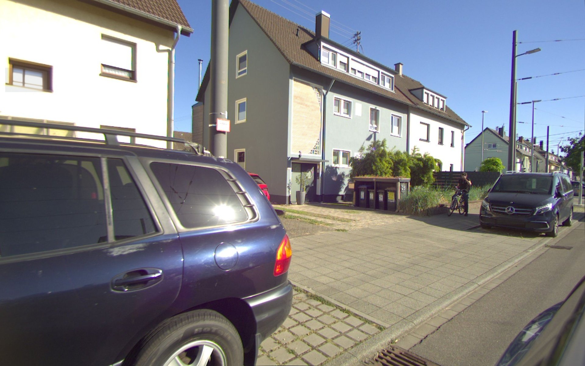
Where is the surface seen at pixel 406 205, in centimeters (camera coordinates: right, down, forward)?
(504, 107, 1293)

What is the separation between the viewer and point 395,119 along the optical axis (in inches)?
847

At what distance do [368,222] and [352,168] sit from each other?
7.20 m

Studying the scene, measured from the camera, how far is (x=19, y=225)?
93.9 inches

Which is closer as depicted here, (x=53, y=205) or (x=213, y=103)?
(x=53, y=205)

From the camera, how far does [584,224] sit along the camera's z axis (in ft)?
35.7

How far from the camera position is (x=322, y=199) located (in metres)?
16.5

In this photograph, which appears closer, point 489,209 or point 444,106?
point 489,209

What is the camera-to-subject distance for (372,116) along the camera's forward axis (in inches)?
777

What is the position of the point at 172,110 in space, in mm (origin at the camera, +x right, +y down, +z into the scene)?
(-4195, -2380, 10899)

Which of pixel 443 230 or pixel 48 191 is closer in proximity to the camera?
pixel 48 191

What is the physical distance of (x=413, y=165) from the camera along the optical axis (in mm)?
19642

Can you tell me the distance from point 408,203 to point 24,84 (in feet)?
44.6

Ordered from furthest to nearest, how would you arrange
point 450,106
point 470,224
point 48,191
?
point 450,106 → point 470,224 → point 48,191

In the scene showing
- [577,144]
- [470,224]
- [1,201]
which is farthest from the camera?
[577,144]

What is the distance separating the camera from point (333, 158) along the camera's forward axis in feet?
56.0

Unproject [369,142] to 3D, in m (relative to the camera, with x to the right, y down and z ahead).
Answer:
(5.12, -2.26, 19.25)

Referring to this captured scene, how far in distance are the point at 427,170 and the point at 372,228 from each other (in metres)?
13.1

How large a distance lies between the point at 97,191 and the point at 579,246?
10.0 m

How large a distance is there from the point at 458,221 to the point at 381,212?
2870mm

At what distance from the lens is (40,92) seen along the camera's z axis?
8.65 metres

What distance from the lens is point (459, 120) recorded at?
93.0ft

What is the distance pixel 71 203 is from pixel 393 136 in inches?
850
